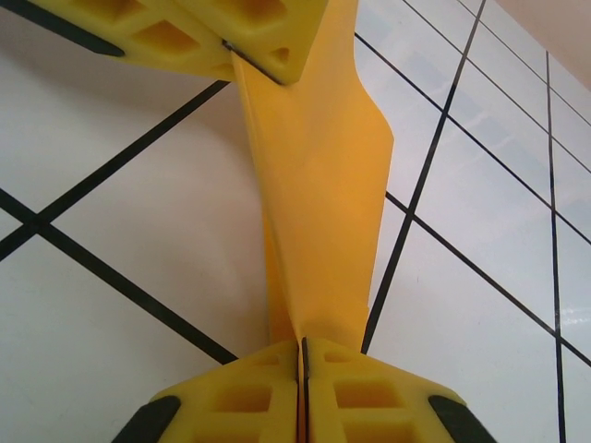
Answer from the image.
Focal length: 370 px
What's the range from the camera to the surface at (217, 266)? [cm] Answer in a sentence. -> The camera's distance to the surface at (217, 266) comes out to 11.2 centimeters.
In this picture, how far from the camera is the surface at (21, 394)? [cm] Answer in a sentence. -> From the look of it, the surface at (21, 394) is 7.8 centimeters from the camera.
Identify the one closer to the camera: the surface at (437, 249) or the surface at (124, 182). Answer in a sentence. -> Of the surface at (437, 249) and the surface at (124, 182), the one in front from the camera's view is the surface at (124, 182).
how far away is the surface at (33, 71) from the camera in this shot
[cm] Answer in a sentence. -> The surface at (33, 71) appears at a camera distance of 11.2 centimeters.
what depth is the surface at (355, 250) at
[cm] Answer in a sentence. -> The camera's distance to the surface at (355, 250) comes out to 13.2 centimeters.
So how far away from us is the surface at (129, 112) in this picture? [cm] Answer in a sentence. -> From the viewpoint of this photo, the surface at (129, 112) is 12.2 centimeters away.
